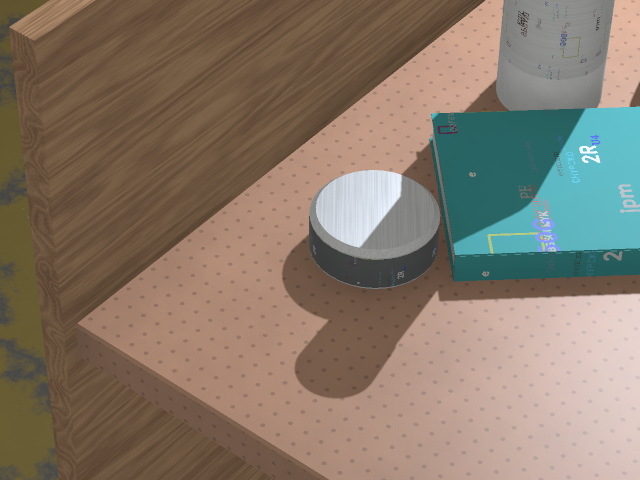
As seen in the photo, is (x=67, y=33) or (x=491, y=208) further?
(x=491, y=208)

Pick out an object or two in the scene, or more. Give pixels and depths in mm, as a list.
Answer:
- can (374, 229): 1318 mm

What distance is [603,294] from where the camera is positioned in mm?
1328

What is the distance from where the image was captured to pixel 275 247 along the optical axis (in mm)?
1356

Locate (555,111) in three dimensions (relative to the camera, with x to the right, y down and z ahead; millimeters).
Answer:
(163, -89, 1428)

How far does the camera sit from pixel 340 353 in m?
1.286

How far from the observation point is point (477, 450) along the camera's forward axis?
1.228m

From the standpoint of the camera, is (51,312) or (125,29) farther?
(51,312)

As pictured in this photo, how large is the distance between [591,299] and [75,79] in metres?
0.369

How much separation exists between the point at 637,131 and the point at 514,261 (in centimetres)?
15.5

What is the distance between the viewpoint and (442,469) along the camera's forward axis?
3.993 feet

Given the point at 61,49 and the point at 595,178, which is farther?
the point at 595,178

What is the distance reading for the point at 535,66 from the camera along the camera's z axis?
4.669 feet

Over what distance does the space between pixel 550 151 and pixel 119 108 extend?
0.322 metres

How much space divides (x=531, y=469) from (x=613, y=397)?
80mm

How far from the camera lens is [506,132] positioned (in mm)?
1410

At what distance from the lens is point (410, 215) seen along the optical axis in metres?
1.329

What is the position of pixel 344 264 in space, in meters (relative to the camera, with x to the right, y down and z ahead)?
(0.016, 0.016, 1.315)
